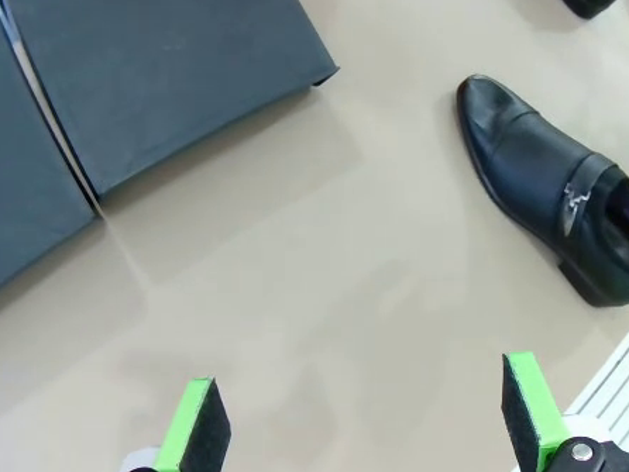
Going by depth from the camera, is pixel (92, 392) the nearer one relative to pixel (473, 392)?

yes

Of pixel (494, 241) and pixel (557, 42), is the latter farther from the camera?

yes

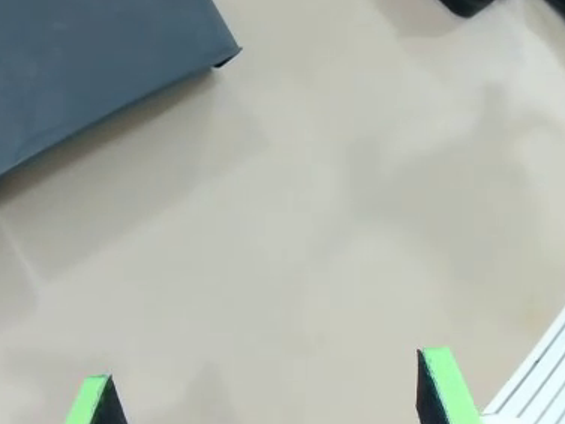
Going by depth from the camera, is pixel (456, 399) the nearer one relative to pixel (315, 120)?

yes

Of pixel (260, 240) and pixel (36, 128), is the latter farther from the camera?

no

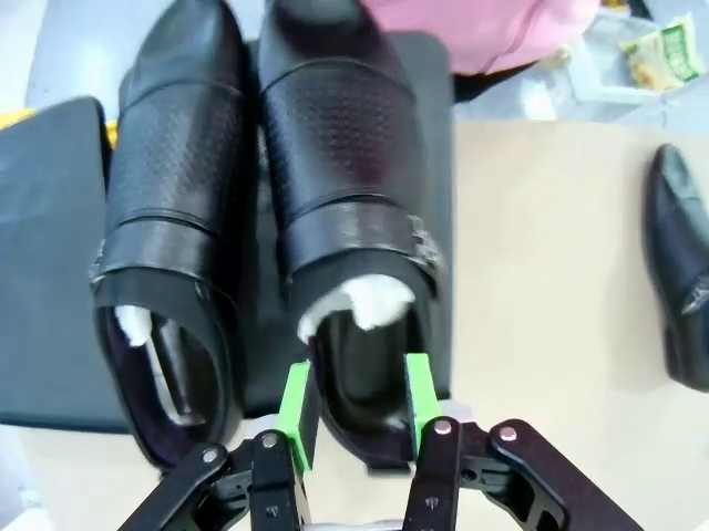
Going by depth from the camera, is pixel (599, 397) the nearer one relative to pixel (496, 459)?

no

